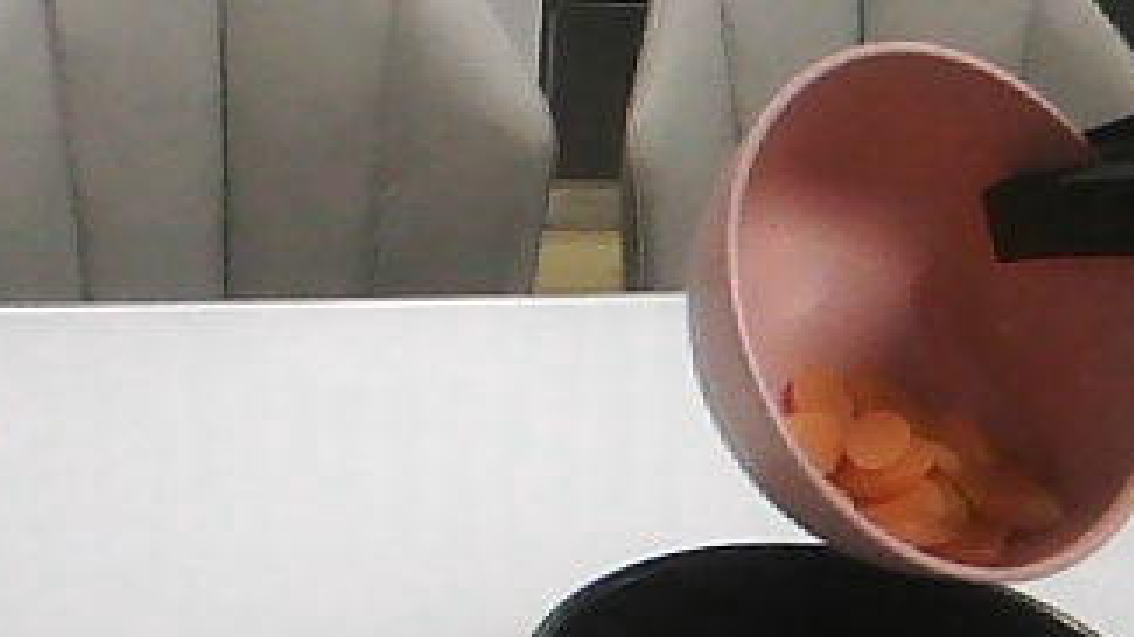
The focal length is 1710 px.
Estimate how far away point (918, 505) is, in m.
0.423
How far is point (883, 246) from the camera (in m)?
0.461
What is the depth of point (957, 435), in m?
0.451
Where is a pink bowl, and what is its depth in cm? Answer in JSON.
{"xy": [845, 257], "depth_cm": 45.9}
